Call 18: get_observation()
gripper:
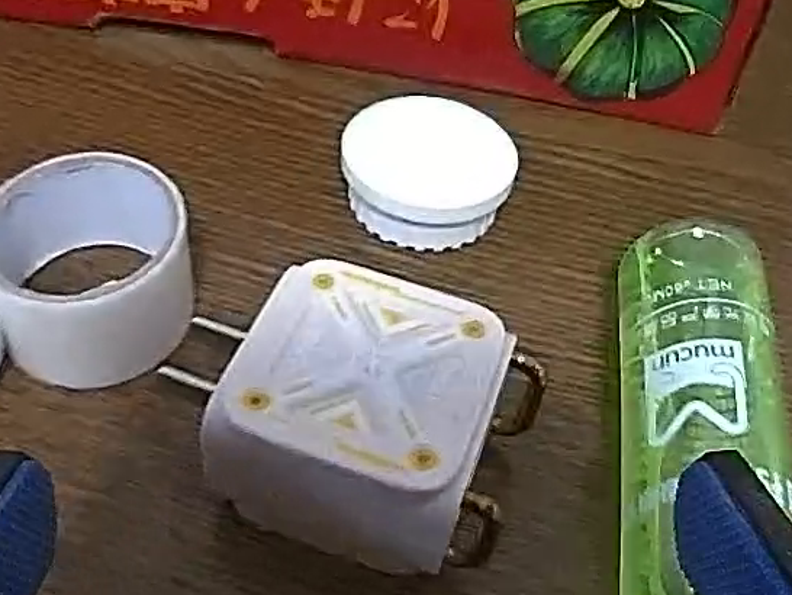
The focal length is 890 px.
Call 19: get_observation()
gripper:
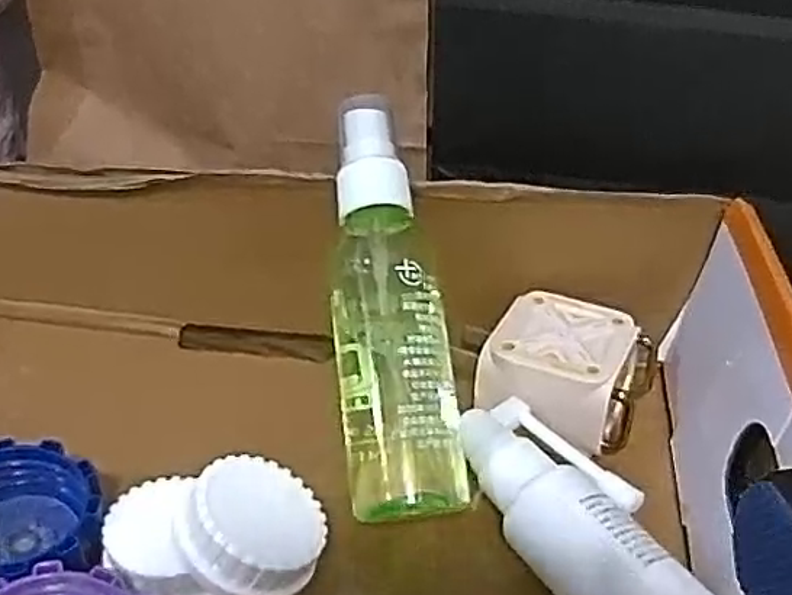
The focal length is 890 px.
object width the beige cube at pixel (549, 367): 0.047 metres
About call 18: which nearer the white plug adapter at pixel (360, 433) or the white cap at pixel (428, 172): the white plug adapter
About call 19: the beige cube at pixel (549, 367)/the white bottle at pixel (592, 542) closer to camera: the white bottle
